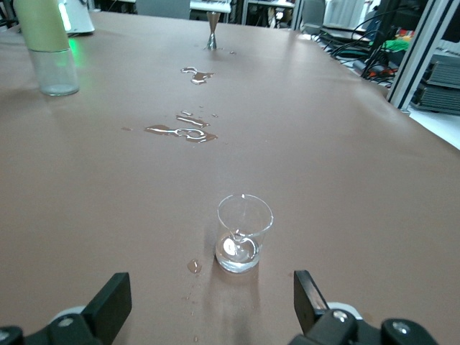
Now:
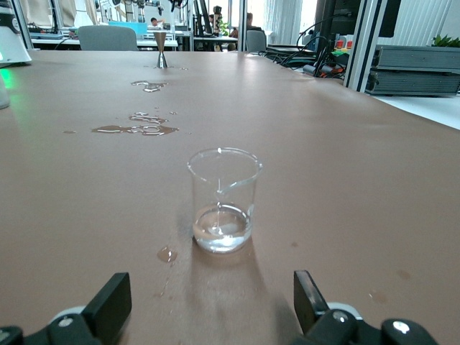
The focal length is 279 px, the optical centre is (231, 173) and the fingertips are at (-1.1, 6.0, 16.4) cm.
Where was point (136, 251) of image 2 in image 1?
[172, 259]
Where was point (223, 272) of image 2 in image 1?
[232, 288]
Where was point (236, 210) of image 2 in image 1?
[249, 241]
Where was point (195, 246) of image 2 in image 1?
[215, 263]
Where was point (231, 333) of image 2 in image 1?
[230, 337]
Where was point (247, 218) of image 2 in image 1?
[256, 250]
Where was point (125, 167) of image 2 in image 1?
[169, 176]
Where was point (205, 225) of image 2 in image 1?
[225, 248]
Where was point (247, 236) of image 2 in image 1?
[254, 263]
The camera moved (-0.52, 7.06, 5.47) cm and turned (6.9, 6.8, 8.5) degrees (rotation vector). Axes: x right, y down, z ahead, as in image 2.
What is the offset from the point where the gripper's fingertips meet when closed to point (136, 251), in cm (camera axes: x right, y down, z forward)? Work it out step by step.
In image 1: (172, 259)
Lens distortion: small
Corrected for the turn = (172, 259) rotated by (-6.9, -6.8, -8.5) degrees = (150, 312)
Shift in y = 312 - 251 = 61 px
Pixels from centre = 312 - 173 = 139 px
Depth = (focal length × move down - pixels from centre × move ahead) / shift = (279 × 7.06 - 139 × 5.47) / 61 = (1969.74 - 760.33) / 61 = 1209.41 / 61 = 19.8 cm
Right of the camera = (x - centre x) × depth / focal length = (136 - 231) × 19.8 / 279 = -6.7 cm
Down from the camera = (y - centre y) × depth / focal length = (251 - 173) × 19.8 / 279 = 5.5 cm
From the fingertips = (right, down, depth) - fingertips = (-6.7, 5.5, 19.8) - (-1.1, 6.0, 16.4) = (-5.6, -0.5, 3.4) cm
Between the fingers? no
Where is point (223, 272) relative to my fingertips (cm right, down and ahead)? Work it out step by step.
In image 1: (232, 288)
Lens distortion: small
Corrected for the turn = (232, 288) rotated by (-6.9, -6.8, -8.5) degrees = (219, 331)
Shift in y = 331 - 272 = 59 px
Pixels from centre = 331 - 173 = 158 px
Depth = (focal length × move down - pixels from centre × move ahead) / shift = (279 × 7.06 - 158 × 5.47) / 59 = (1969.74 - 864.26) / 59 = 1105.48 / 59 = 18.7 cm
Right of the camera = (x - centre x) × depth / focal length = (223 - 231) × 18.7 / 279 = -0.5 cm
Down from the camera = (y - centre y) × depth / focal length = (272 - 173) × 18.7 / 279 = 6.6 cm
From the fingertips = (right, down, depth) - fingertips = (-0.5, 6.6, 18.7) - (-1.1, 6.0, 16.4) = (0.6, 0.6, 2.3) cm
Between the fingers? no
